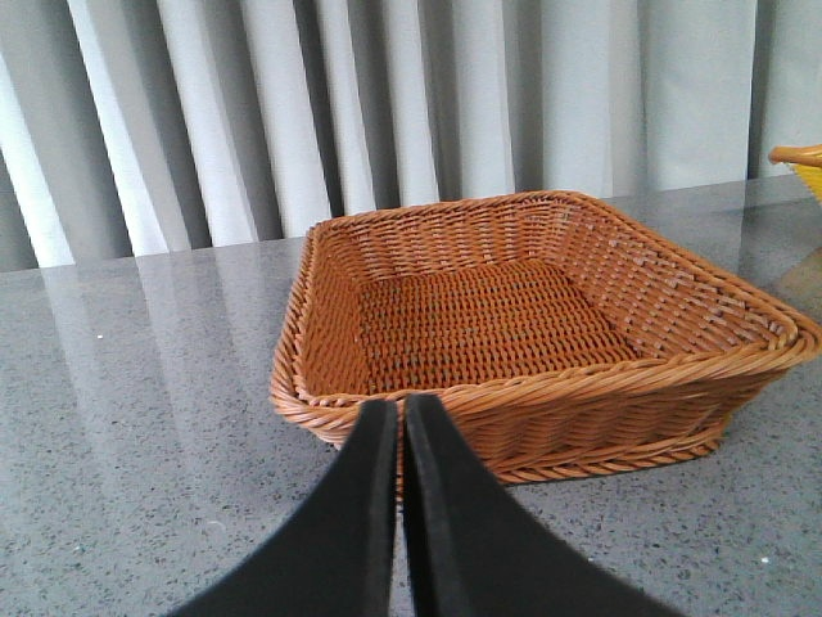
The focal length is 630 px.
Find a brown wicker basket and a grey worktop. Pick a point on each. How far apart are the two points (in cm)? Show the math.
Brown wicker basket: pixel (514, 310), depth ≈ 44.5 cm
Grey worktop: pixel (130, 411), depth ≈ 38.8 cm
Difference across the image ≈ 25.1 cm
Depth difference = 44.5 − 38.8 = 5.7 cm
Straight-line distance = √(difference across the image² + depth difference²) = √(25.1² + 5.7²) = 25.7 cm
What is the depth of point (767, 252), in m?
0.538
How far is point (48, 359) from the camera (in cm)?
47.5
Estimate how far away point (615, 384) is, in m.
0.245
